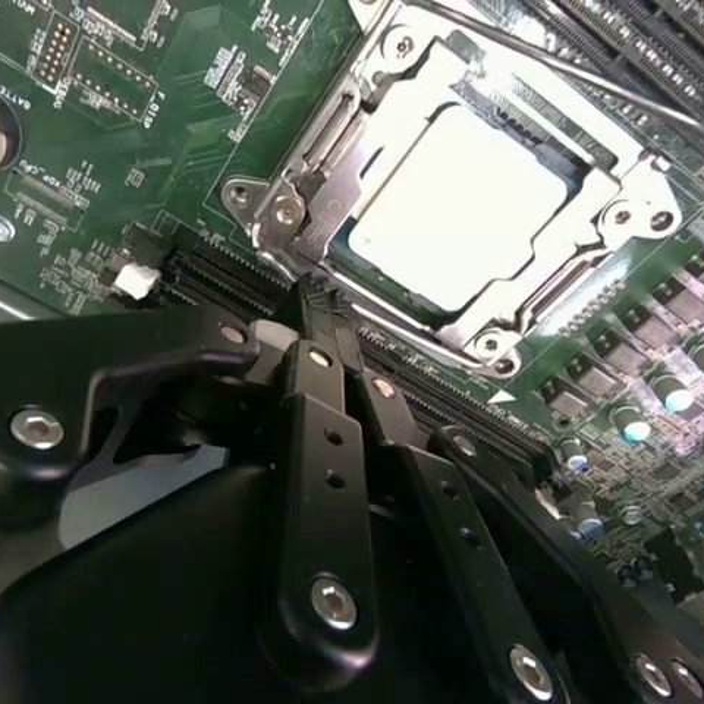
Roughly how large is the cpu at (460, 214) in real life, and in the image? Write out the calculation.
True size ≈ 4.3 cm
Opposite edges: (408, 287), (514, 141)
Size in the image = √((514 - 408)² + (287 - 141)²) = 180 px
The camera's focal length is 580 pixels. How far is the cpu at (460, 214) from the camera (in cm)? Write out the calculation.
Depth = focal length · true size / size in the image = 580 · 4.3 / 180 = 13.9 cm
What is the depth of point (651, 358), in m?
0.171
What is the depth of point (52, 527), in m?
0.071
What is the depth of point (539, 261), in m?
0.151
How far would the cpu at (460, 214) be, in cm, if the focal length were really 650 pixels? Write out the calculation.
Depth = focal length · true size / size in the image = 650 · 4.3 / 180 = 15.5 cm
